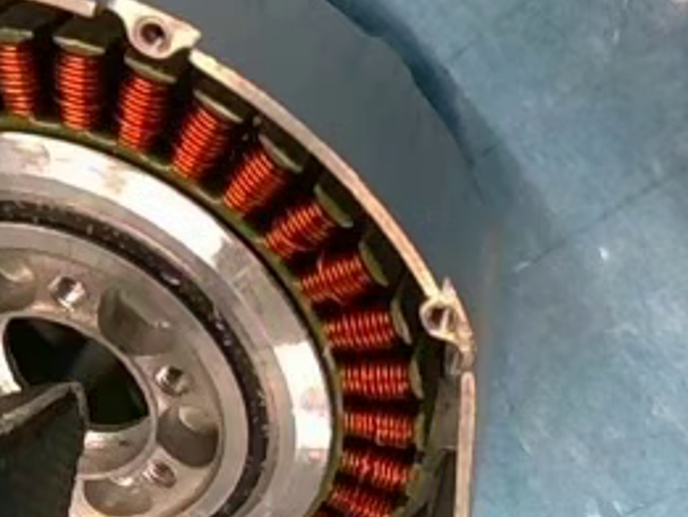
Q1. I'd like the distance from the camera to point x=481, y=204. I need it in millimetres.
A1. 112

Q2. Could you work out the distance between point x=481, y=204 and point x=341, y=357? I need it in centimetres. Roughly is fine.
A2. 2

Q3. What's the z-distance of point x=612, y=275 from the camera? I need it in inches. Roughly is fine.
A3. 5

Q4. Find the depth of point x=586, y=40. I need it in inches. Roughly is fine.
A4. 4

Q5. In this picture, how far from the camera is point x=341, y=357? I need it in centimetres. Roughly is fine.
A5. 11

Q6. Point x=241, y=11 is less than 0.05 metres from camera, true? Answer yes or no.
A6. No

